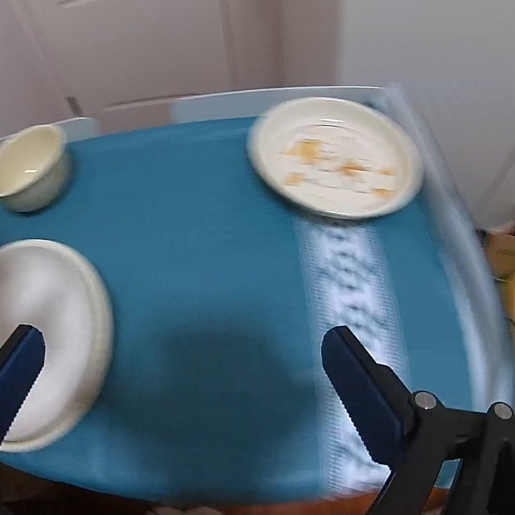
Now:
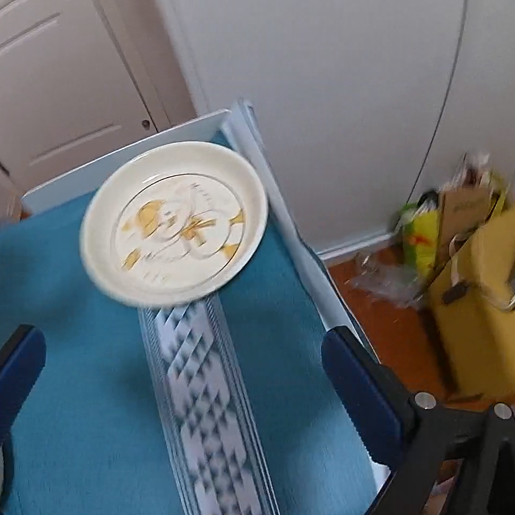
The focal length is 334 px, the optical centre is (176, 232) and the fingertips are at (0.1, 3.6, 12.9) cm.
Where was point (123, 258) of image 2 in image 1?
[285, 174]
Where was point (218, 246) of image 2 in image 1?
[372, 187]
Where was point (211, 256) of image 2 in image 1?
[366, 193]
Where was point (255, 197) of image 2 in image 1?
[408, 160]
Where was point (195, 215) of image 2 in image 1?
[351, 159]
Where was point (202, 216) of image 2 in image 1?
[358, 162]
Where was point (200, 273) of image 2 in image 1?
[356, 202]
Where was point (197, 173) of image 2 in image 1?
[354, 129]
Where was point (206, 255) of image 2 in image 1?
[361, 191]
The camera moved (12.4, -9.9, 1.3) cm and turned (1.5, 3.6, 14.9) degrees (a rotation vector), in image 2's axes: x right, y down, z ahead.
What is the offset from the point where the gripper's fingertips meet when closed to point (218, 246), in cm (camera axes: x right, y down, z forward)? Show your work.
Match in image 1: (372, 187)
Lens distortion: too large to triangulate
Depth by eye ~ 29.1 cm
Right of the camera = (x - centre x) * depth / focal length = (218 - 176) * 29.1 / 334 = 3.7 cm
Down from the camera = (y - centre y) * depth / focal length = (246 - 232) * 29.1 / 334 = 1.2 cm
From the fingertips = (right, down, depth) - fingertips = (3.7, 1.2, 29.1) - (0.1, 3.6, 12.9) = (3.6, -2.4, 16.2) cm
Between the fingers? no
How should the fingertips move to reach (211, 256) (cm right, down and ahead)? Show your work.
Match in image 1: (366, 193)
Lens distortion: too large to triangulate
Depth by eye ~ 28.6 cm
Right of the camera = (x - centre x) * depth / focal length = (211 - 176) * 28.6 / 334 = 3.0 cm
Down from the camera = (y - centre y) * depth / focal length = (256 - 232) * 28.6 / 334 = 2.1 cm
From the fingertips = (right, down, depth) - fingertips = (3.0, 2.1, 28.6) - (0.1, 3.6, 12.9) = (2.9, -1.5, 15.7) cm
Between the fingers? no
